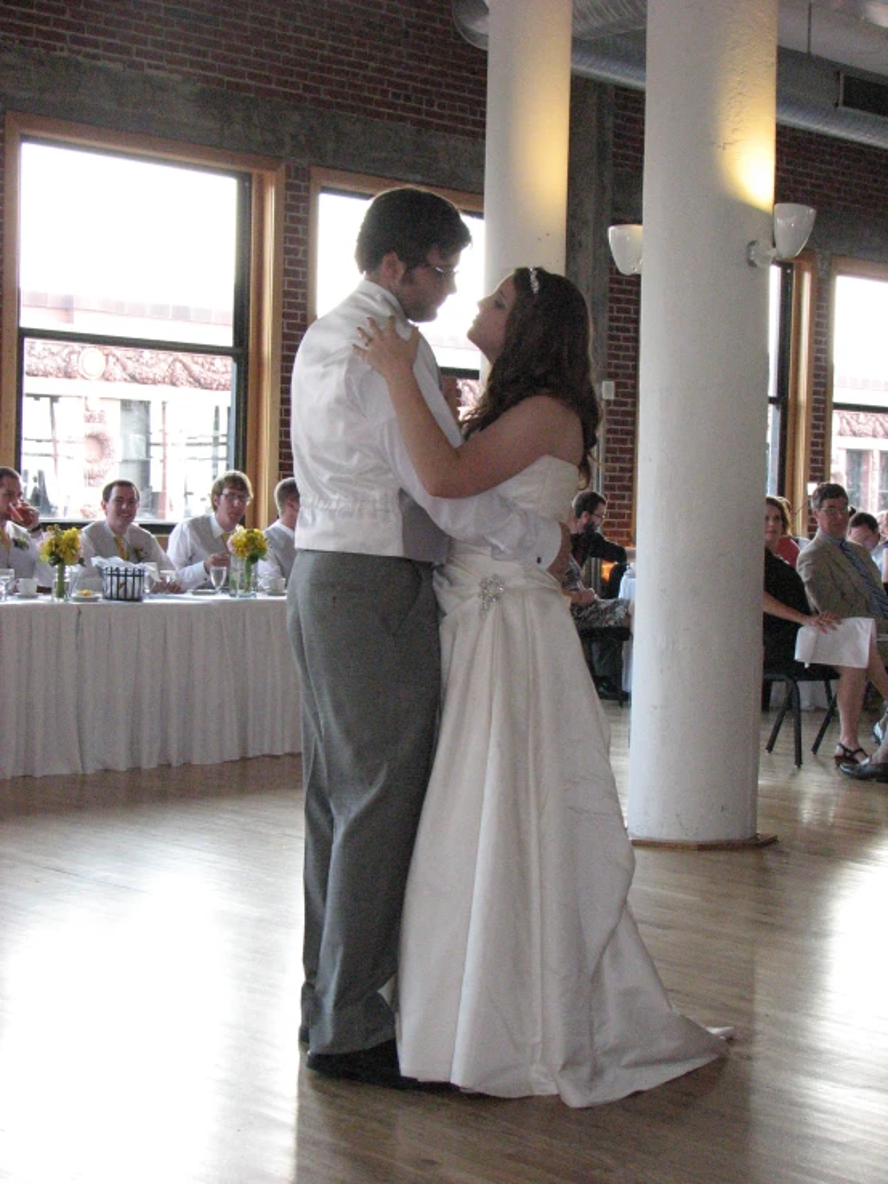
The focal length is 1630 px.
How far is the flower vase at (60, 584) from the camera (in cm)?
691.0
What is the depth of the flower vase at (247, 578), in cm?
755.5
